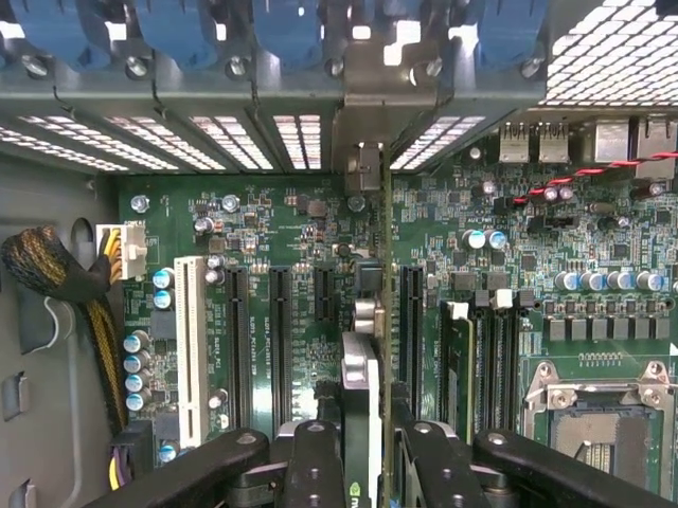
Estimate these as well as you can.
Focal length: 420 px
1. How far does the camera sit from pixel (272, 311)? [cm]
I'd estimate 19.6 cm.
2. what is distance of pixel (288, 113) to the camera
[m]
It's roughly 0.099 m from the lens.
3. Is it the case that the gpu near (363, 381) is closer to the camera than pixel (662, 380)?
yes
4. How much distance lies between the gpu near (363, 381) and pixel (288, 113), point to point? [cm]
Just about 8.1 cm.
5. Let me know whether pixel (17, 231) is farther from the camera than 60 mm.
yes
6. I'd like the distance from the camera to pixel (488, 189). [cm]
I'd estimate 18.8 cm.
